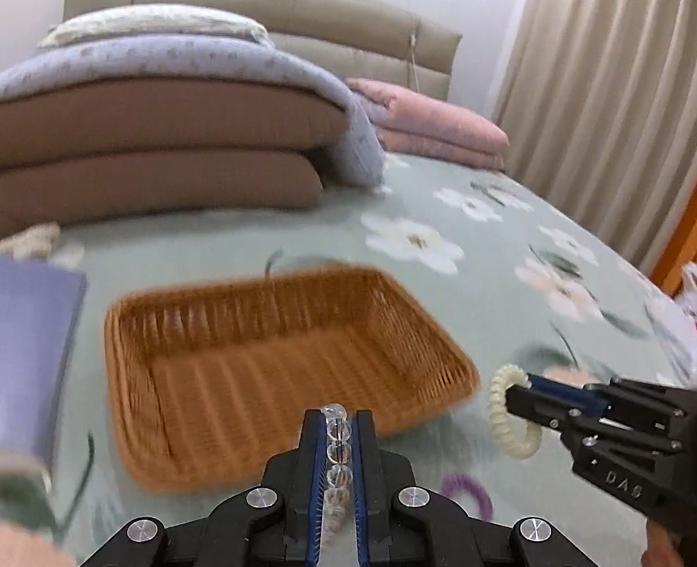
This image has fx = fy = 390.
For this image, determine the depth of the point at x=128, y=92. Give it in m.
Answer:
~0.447 m
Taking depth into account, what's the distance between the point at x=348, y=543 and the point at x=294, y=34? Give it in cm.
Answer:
~179.9 cm
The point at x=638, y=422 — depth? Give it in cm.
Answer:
~17.4 cm
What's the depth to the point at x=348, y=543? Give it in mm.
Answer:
~234 mm
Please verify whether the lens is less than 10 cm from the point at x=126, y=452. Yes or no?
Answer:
no
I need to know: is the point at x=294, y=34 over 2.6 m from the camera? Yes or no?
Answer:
no
